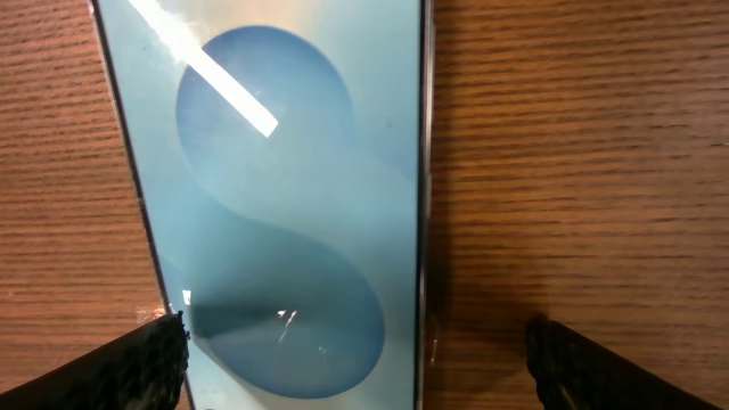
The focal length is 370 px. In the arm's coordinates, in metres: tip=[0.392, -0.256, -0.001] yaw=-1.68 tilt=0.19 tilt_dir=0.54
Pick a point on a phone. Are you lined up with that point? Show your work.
Phone: at (271, 90)
Going straight down, the gripper lands at: (361, 334)
Gap right in the image ≈ -0.020 m
Gap up in the image ≈ 0.060 m
Image right, in the arm's axes = (cos(yaw), sin(yaw)) = (cos(-1.68), sin(-1.68)) = (-0.109, -0.994)
Image up, in the arm's axes = (-sin(yaw), cos(yaw)) = (0.994, -0.109)
Move = gap right * image right + gap up * image up = -0.020 * (-0.109, -0.994) + 0.060 * (0.994, -0.109) = (0.062, 0.013) m
Goal = tip + move = (0.392, -0.256) + (0.062, 0.013) = (0.454, -0.243) m
Distance to move = sqrt(0.062^2 + 0.013^2) = 0.063 m
Lined up (within 0.02 m)? 0.063 >= 0.02, so no
